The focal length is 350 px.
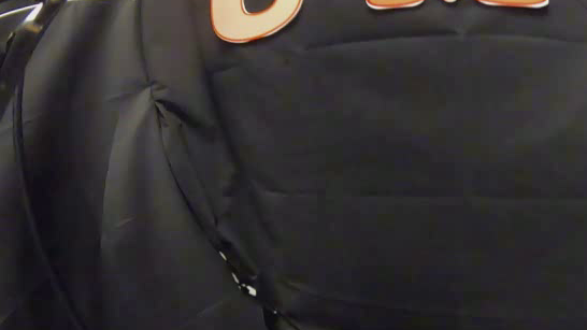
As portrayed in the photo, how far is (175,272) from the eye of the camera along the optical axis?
1022 millimetres

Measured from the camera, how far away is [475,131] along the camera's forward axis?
24.51 inches

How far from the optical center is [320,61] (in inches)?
29.73

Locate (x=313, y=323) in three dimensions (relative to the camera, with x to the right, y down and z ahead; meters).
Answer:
(0.044, 0.605, 1.064)

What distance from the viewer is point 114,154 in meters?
0.934

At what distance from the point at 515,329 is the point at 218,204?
1.005 meters

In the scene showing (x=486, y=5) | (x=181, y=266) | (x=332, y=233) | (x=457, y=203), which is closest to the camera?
(x=486, y=5)

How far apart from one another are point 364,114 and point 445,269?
1.524 ft

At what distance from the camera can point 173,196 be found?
3.468 feet

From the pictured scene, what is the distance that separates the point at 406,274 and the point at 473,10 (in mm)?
728

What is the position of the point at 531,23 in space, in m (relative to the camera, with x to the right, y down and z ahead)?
(0.424, -0.352, 0.512)

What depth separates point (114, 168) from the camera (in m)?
0.931

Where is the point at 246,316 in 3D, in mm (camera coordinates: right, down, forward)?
(-205, 617, 1167)

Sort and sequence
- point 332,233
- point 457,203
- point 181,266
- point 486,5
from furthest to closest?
point 181,266 > point 332,233 > point 457,203 > point 486,5

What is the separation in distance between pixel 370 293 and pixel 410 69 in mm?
671

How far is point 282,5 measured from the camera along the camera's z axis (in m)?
0.770

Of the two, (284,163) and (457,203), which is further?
(284,163)

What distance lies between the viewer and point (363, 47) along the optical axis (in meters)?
0.694

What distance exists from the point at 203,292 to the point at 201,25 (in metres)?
0.951

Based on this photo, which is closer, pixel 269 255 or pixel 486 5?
pixel 486 5

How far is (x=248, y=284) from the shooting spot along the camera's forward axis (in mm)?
1186

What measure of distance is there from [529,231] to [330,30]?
680 mm

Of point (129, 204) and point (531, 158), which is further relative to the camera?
point (129, 204)
